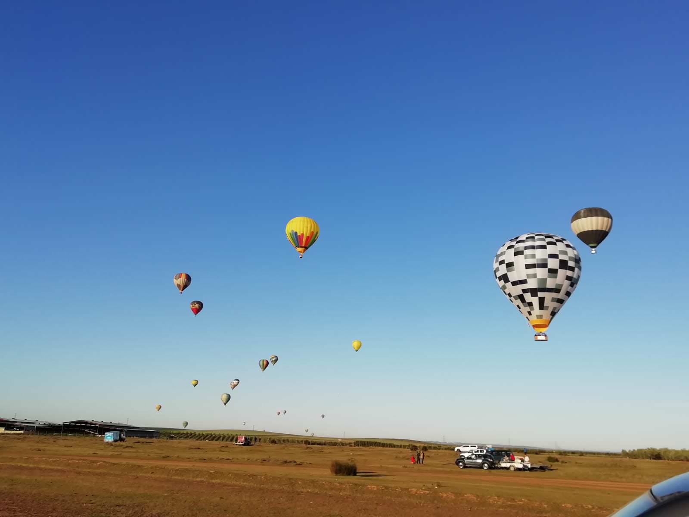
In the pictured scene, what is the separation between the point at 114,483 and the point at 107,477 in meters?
3.28

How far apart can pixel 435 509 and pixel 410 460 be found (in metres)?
43.8

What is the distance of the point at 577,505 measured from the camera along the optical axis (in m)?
27.9

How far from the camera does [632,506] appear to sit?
3.62 m

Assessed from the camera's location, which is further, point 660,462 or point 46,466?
point 660,462

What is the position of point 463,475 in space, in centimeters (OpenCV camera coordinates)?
(1075, 1957, 4456)

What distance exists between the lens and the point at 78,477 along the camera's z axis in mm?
36625

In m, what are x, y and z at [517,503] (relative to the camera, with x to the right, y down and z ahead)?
(9.88, 13.99, 28.22)

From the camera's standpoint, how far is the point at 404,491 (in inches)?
1246

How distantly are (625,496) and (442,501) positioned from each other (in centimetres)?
1275

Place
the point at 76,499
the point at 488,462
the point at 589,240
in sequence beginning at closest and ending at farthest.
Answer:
the point at 76,499 → the point at 589,240 → the point at 488,462

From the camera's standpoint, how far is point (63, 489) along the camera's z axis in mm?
30734

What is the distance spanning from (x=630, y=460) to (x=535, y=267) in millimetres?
43600

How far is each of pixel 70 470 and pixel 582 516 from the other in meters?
38.4

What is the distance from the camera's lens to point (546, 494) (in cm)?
3156

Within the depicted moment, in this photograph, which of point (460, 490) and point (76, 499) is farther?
point (460, 490)

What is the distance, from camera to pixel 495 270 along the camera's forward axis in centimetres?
4009

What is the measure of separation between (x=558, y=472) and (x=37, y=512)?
4690 cm

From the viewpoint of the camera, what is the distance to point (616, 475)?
152ft

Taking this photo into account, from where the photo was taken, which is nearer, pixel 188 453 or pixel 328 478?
pixel 328 478

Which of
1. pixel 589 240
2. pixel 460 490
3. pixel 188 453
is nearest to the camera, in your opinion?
pixel 460 490

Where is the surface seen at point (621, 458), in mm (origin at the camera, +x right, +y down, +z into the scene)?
(40486, 29270, 72250)

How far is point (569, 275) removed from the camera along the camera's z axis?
36.8 metres
